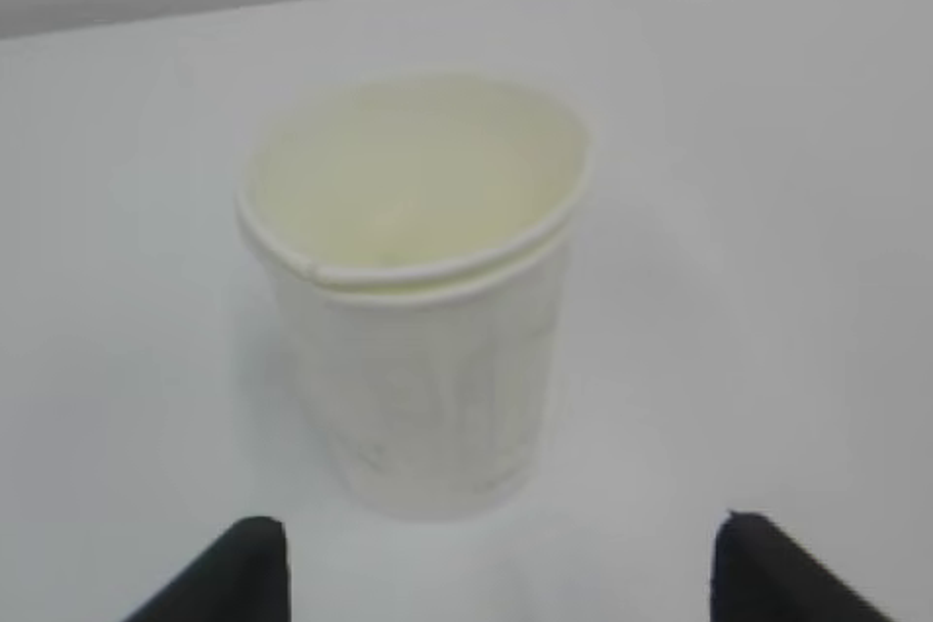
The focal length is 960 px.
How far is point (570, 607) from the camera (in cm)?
21.6
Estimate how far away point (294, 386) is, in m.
0.269
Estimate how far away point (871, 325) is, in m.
0.281
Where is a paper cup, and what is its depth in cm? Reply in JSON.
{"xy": [425, 356], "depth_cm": 18.9}
